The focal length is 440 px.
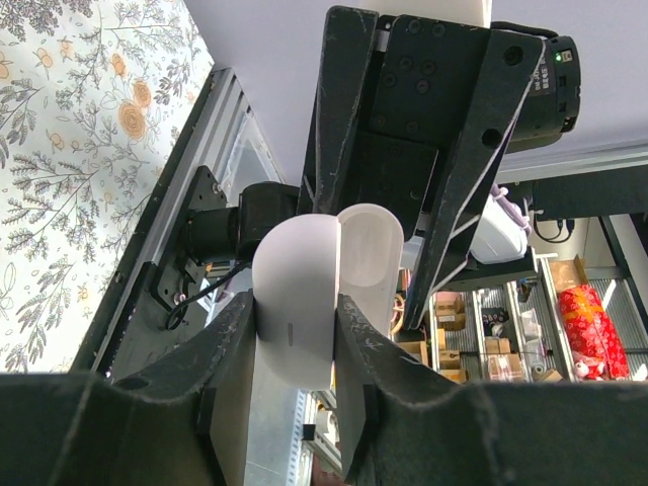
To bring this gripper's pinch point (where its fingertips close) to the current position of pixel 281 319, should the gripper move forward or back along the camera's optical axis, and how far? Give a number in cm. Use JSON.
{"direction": "back", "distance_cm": 2.2}

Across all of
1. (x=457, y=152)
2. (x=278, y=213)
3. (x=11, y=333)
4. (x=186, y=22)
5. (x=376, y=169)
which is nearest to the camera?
(x=457, y=152)

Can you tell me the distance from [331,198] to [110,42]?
38.6 centimetres

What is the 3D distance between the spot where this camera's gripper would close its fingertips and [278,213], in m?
0.313

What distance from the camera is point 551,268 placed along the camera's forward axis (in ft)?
13.346

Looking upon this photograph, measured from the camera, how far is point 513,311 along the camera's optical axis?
3.845 m

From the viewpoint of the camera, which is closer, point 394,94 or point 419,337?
point 394,94

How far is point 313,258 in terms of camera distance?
0.120 m

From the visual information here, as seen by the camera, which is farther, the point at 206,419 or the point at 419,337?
the point at 419,337

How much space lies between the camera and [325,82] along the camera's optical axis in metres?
0.177

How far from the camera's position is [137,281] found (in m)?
0.433

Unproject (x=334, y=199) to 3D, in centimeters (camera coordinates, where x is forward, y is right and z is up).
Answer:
(17.1, 0.4, 1.7)

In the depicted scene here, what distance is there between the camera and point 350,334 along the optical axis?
104 mm

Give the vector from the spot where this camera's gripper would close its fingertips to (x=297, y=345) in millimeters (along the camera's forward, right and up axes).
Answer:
(-19, 3, -10)

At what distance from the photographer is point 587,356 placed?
11.500 feet

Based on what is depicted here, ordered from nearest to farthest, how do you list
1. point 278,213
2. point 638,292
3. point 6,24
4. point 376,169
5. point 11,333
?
point 376,169 → point 11,333 → point 6,24 → point 278,213 → point 638,292

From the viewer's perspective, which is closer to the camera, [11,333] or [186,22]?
[11,333]

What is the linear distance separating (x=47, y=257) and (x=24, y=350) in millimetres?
73

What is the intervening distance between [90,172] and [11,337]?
0.159 meters

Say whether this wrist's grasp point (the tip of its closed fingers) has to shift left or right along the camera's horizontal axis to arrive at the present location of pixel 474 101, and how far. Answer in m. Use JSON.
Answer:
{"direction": "right", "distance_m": 0.070}

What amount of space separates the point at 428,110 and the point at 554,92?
4.23 inches

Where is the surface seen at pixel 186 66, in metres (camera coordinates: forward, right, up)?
(0.564, -0.181, 0.233)

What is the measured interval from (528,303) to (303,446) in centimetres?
366.5

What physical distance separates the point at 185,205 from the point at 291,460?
493 mm

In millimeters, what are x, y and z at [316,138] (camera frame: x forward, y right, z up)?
(179, -3, 43)

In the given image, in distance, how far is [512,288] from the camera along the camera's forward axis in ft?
12.976

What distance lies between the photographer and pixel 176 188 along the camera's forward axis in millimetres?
507
